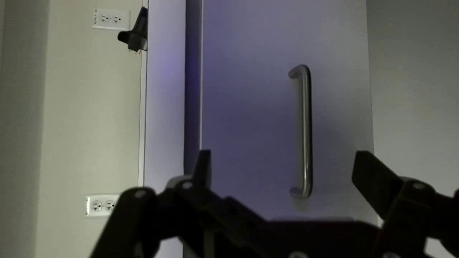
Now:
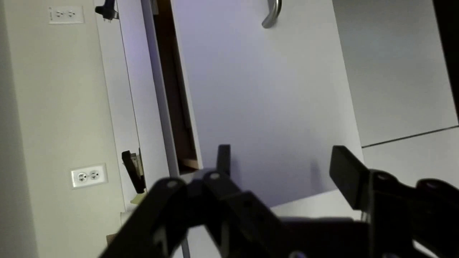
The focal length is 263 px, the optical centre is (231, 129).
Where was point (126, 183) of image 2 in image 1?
hidden
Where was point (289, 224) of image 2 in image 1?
on the gripper
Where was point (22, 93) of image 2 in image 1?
[50, 102]
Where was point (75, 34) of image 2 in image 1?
[117, 42]
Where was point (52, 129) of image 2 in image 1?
[75, 146]
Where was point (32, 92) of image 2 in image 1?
[60, 102]
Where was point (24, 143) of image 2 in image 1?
[42, 157]
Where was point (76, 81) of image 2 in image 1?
[110, 94]
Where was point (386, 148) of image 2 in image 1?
out of view
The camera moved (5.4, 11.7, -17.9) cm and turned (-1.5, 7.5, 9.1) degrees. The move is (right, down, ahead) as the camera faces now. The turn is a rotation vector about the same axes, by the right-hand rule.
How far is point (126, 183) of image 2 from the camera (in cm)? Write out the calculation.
Match in image 1: hidden, so can't triangulate
Depth ≈ 98.7 cm
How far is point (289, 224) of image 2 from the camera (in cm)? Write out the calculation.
Match in image 1: it moves with the camera, so can't triangulate
Depth ≈ 9.2 cm
